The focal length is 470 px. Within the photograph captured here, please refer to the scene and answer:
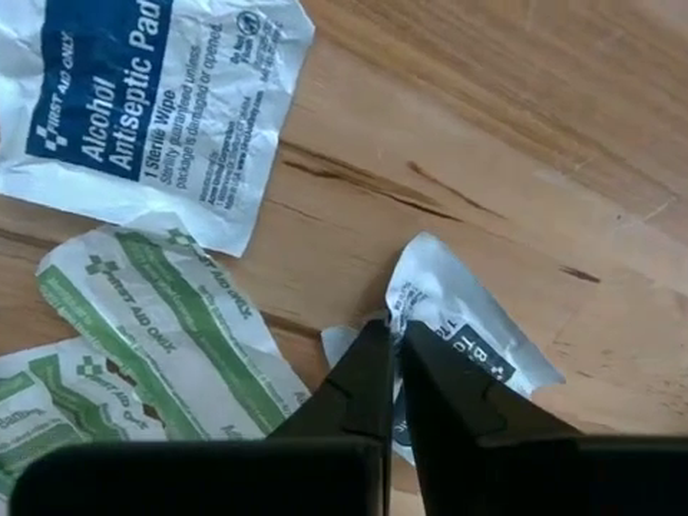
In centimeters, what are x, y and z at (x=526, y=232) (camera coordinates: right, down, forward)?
(3.7, -0.5, 9.2)

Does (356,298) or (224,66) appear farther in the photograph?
(356,298)

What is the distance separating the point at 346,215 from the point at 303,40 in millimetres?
30

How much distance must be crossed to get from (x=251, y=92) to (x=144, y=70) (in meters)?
0.017

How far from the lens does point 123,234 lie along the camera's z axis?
8.5 cm

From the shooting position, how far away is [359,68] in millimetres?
76

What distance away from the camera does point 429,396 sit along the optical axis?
0.247 ft

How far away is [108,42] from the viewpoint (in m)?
0.071

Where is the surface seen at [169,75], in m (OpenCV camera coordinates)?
(-0.027, -0.029, 0.073)

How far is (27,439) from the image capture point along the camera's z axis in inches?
3.98

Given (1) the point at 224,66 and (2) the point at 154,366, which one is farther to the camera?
(2) the point at 154,366

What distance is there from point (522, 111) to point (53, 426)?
11.4 centimetres

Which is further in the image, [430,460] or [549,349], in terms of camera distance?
[549,349]

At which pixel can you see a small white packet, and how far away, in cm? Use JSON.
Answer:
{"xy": [465, 337], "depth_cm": 10.1}

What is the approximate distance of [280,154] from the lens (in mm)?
80

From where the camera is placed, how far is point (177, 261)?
8.8cm

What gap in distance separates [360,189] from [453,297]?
0.031 meters

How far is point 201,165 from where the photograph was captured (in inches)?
3.12
